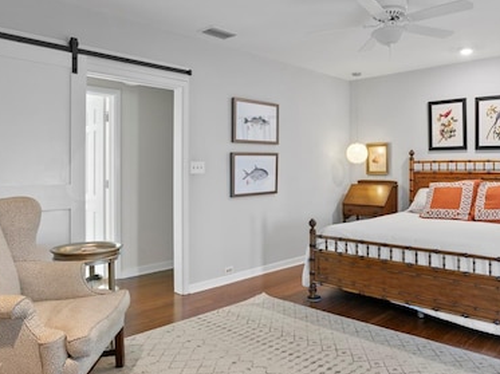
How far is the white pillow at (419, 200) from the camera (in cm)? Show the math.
Endpoints: (427, 187), (413, 213)
True span ~ 35.9 cm
Span in pixels = sqrt((427 - 413)**2 + (213 - 187)**2) = 30 px
Focal length ~ 420 px
Distance from the camera = focal length * true span / span in pixels = 420 * 35.9 / 30 = 502.6 cm
